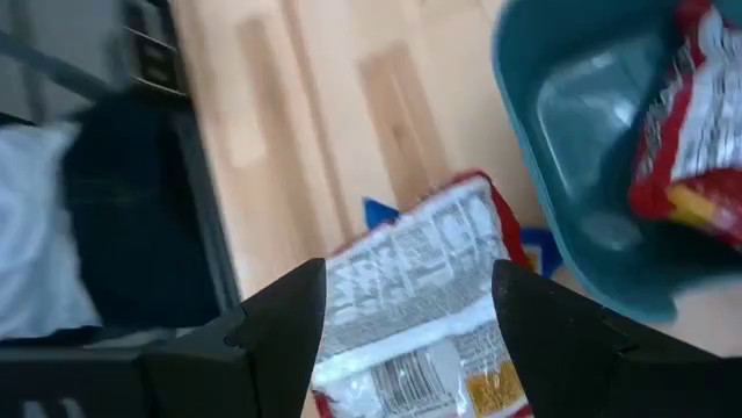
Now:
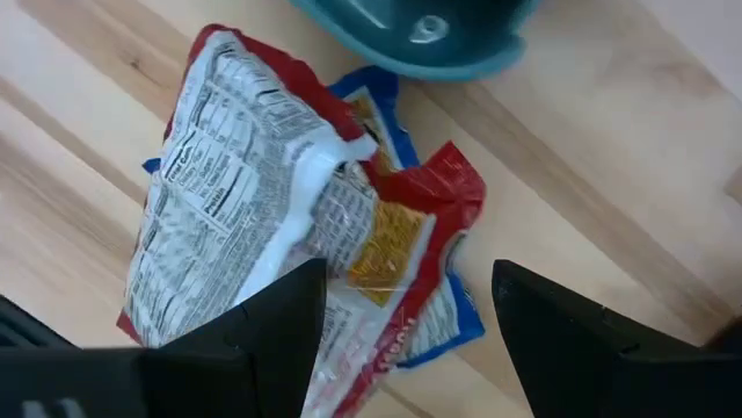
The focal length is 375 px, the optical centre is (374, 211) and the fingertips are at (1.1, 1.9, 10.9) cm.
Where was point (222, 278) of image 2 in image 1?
[390, 317]
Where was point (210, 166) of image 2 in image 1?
[426, 250]
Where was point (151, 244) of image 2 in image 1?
[355, 263]
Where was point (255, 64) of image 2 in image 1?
[492, 212]
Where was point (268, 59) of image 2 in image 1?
[500, 211]
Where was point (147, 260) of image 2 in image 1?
[346, 270]
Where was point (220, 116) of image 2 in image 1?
[451, 225]
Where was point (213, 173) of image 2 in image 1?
[426, 255]
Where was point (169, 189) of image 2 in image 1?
[391, 243]
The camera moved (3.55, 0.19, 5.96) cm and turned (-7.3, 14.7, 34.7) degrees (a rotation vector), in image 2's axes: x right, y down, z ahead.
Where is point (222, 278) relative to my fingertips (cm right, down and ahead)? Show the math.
Same point in image 1: (390, 317)
Lens distortion: small
Without the rotation = (390, 317) rotated by (7.3, -14.7, -34.7) degrees = (342, 271)
Disparity in x = 342 - 222 = 120 px
Pixels from centre = 342 - 374 = -32 px
Depth = (focal length * move right - pixels from centre * move ahead) / disparity = (375 * 3.55 - (-32) * 5.96) / 120 = (1331.25 - (-190.72)) / 120 = 1521.97 / 120 = 12.7 cm
Right of the camera = (x - centre x) * depth / focal length = (222 - 374) * 12.7 / 375 = -5.1 cm
Down from the camera = (y - centre y) * depth / focal length = (278 - 211) * 12.7 / 375 = 2.3 cm
From the fingertips = (right, down, depth) - fingertips = (-5.1, 2.3, 12.7) - (1.1, 1.9, 10.9) = (-6.2, 0.4, 1.8) cm
Between the fingers? no
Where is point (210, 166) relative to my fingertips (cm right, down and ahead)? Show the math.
Same point in image 1: (426, 250)
Lens distortion: small
Without the rotation = (426, 250) rotated by (7.3, -14.7, -34.7) degrees = (334, 197)
Disparity in x = 334 - 210 = 124 px
Pixels from centre = 334 - 374 = -40 px
Depth = (focal length * move right - pixels from centre * move ahead) / disparity = (375 * 3.55 - (-40) * 5.96) / 124 = (1331.25 - (-238.4)) / 124 = 1569.65 / 124 = 12.7 cm
Right of the camera = (x - centre x) * depth / focal length = (210 - 374) * 12.7 / 375 = -5.6 cm
Down from the camera = (y - centre y) * depth / focal length = (166 - 211) * 12.7 / 375 = -1.5 cm
From the fingertips = (right, down, depth) - fingertips = (-5.6, -1.5, 12.7) - (1.1, 1.9, 10.9) = (-6.7, -3.4, 1.8) cm
Between the fingers? no
